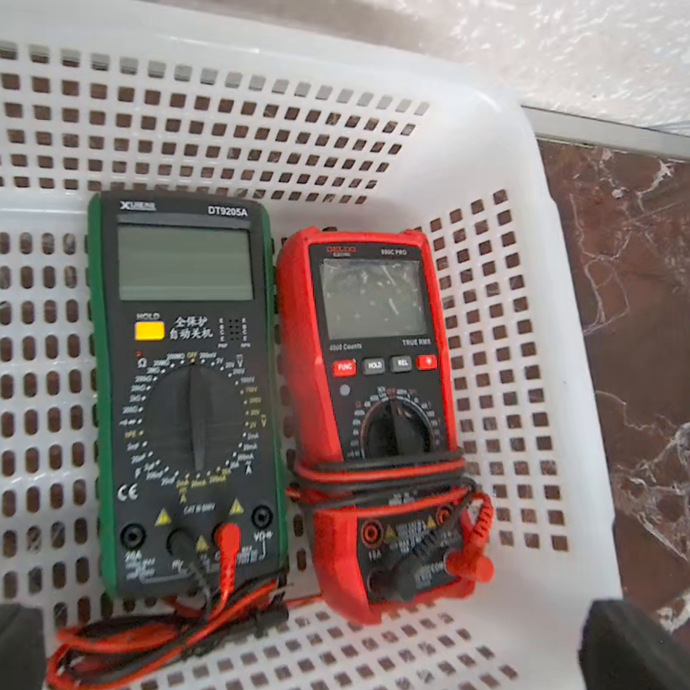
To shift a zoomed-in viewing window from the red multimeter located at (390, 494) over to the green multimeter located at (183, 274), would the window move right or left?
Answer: left
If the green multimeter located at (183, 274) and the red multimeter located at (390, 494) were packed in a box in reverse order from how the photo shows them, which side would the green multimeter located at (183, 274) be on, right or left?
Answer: right
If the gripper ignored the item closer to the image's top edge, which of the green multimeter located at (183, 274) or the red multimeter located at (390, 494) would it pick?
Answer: the red multimeter
